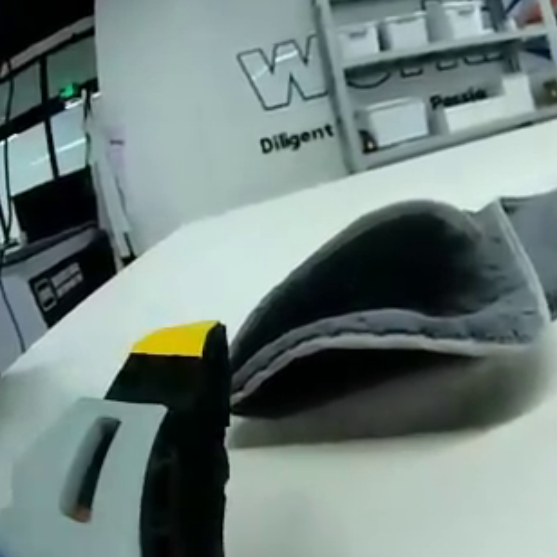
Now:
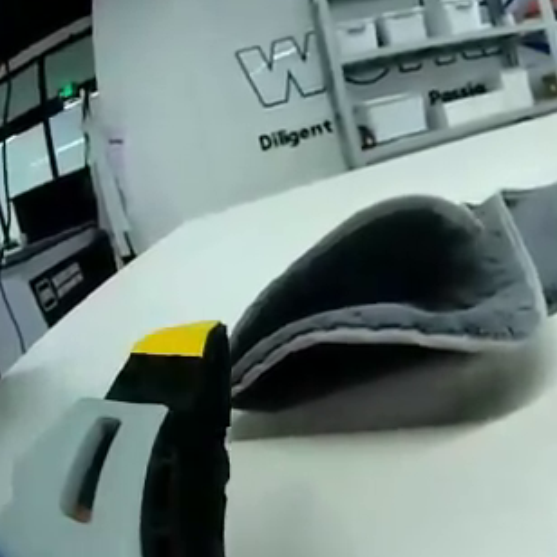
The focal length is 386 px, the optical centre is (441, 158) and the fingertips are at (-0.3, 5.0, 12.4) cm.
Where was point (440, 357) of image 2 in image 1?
[446, 361]
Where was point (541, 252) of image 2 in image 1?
[541, 259]
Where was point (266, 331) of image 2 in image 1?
[269, 338]
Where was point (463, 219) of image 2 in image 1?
[465, 225]
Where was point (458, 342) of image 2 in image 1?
[464, 346]
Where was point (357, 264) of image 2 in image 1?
[360, 270]
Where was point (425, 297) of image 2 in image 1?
[428, 303]
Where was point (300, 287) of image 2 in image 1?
[301, 294]
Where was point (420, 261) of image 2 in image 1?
[426, 265]
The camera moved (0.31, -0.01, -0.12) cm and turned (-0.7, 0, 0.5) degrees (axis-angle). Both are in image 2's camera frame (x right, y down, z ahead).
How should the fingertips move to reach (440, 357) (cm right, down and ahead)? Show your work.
Same point in image 1: (446, 361)
Lens distortion: too large to triangulate
Depth by eye: about 17.1 cm
Right of the camera: about 0.0 cm
Down from the camera: about 9.7 cm
From the fingertips = (right, down, depth) - fingertips = (0.0, 9.7, 17.1) - (-0.3, 5.0, 12.4) = (0.3, 4.7, 4.7) cm
Between the fingers? no
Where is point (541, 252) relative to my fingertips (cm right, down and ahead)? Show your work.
Same point in image 1: (541, 259)
Lens distortion: small
Corrected for the turn = (541, 259) rotated by (0.7, 0, -0.5) degrees = (542, 253)
Disparity in x = 542 - 541 = 1 px, too small to triangulate
Depth by eye: about 23.7 cm
Right of the camera: about 6.5 cm
Down from the camera: about 6.0 cm
From the fingertips = (right, down, depth) - fingertips = (6.5, 6.0, 23.7) - (-0.3, 5.0, 12.4) = (6.8, 1.0, 11.3) cm
Between the fingers? no
